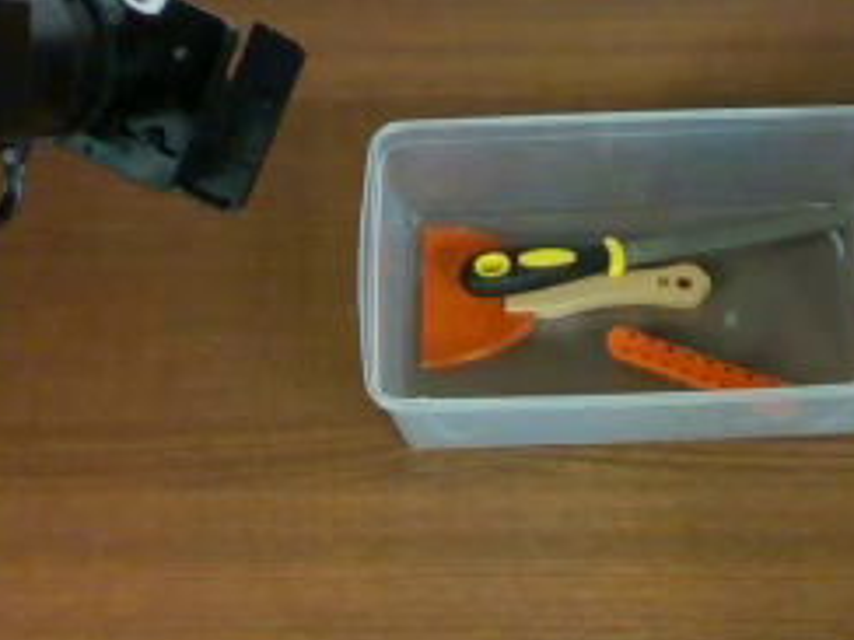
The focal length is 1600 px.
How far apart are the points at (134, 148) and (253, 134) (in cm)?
4.2
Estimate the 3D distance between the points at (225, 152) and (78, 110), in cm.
7.1
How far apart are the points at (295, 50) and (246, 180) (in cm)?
5.0
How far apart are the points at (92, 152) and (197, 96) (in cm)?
4.3
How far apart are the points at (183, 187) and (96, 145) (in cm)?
3.5
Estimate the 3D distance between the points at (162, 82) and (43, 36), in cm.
8.5
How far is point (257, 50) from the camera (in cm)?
57.3
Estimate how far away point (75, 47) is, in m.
0.489
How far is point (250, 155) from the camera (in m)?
0.574
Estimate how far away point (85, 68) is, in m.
0.499
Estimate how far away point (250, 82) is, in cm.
57.5
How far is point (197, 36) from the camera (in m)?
0.546
